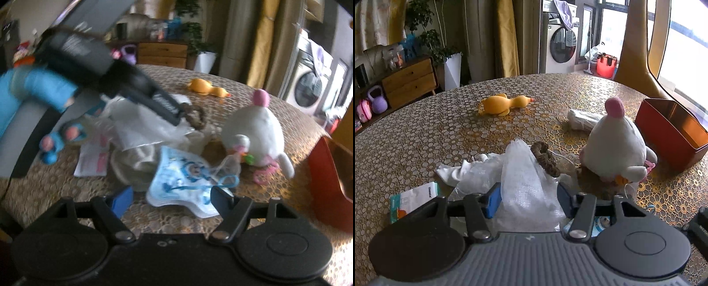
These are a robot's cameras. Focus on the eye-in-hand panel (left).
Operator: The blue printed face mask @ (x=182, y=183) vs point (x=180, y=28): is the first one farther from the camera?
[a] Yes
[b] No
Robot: b
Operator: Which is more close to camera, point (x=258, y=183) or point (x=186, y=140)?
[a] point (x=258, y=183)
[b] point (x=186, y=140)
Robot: a
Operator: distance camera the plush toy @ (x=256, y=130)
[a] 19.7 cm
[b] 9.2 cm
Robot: a
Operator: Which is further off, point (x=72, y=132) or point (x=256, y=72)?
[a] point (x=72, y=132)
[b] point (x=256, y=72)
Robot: b
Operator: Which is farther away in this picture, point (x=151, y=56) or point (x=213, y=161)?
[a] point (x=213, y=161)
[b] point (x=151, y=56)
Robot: b
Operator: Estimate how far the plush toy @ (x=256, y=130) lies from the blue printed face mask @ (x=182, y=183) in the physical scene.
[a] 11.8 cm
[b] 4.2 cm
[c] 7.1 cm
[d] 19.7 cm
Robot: a
